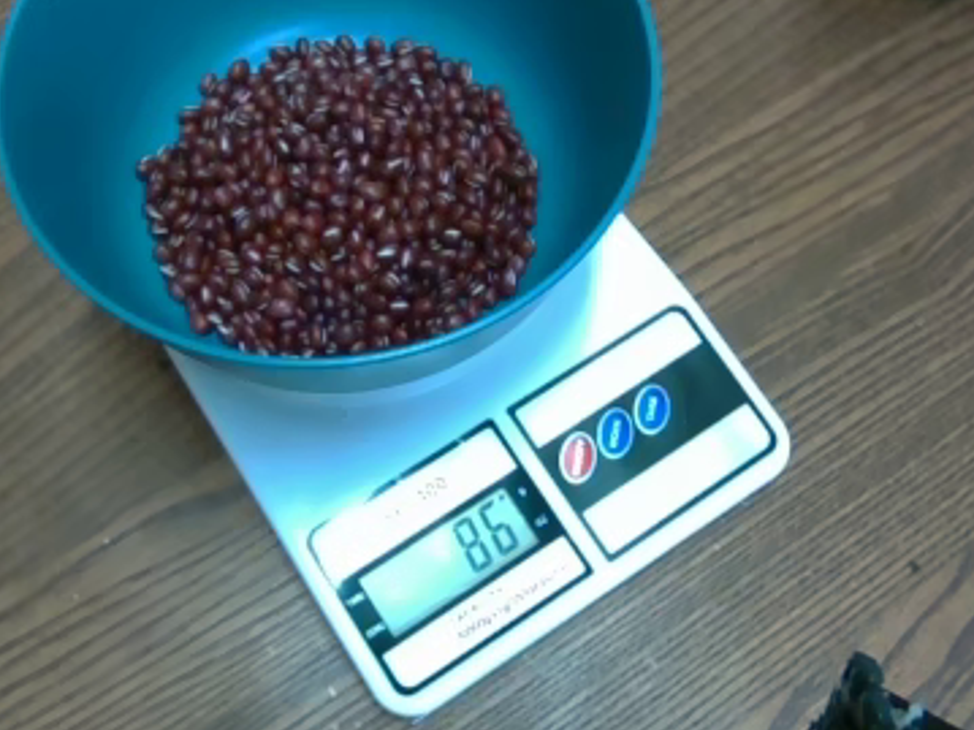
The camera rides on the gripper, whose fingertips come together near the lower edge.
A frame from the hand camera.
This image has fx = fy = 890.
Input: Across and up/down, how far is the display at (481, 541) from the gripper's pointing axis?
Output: 2 centimetres right, 8 centimetres down.
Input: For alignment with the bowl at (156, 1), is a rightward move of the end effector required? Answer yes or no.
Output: No.
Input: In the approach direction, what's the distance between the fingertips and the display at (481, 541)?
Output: 15 centimetres.
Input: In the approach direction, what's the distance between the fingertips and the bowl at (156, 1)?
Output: 22 centimetres.
